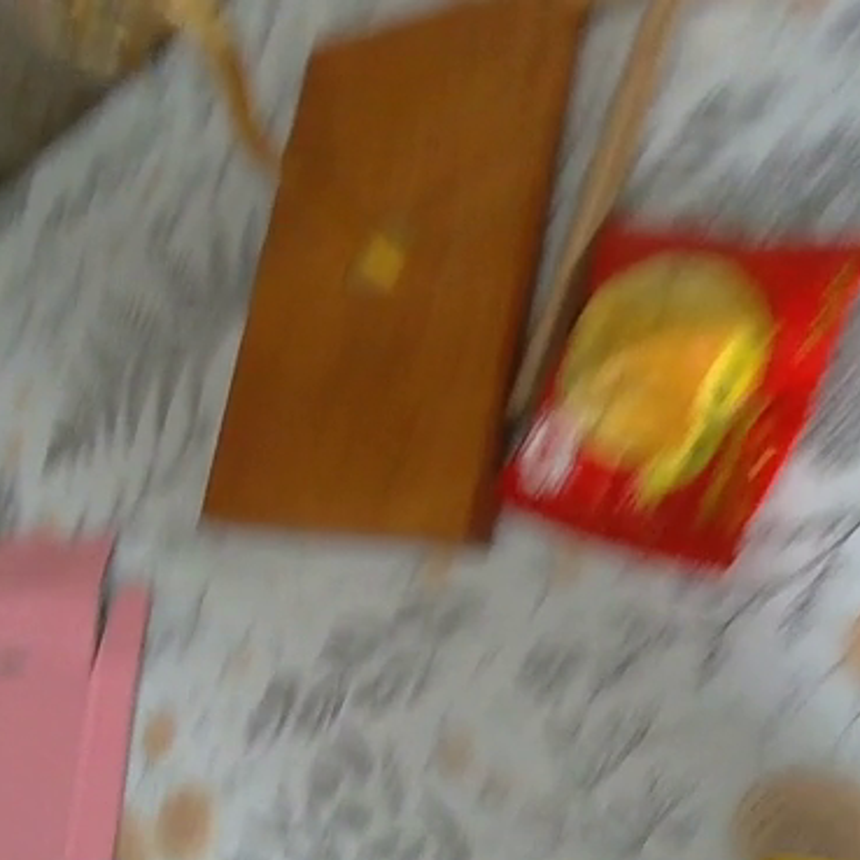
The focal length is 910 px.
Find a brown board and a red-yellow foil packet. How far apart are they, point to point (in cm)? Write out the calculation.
Brown board: pixel (416, 180), depth ≈ 33.0 cm
Red-yellow foil packet: pixel (660, 441), depth ≈ 26.3 cm
Offset in the image plane ≈ 12.6 cm
Depth offset = 33.0 − 26.3 = 6.7 cm
Distance = √(offset in the image plane² + depth offset²) = √(12.6² + 6.7²) = 14.3 cm
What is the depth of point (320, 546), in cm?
33.7
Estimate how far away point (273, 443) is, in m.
0.337
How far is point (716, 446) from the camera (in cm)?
25.8
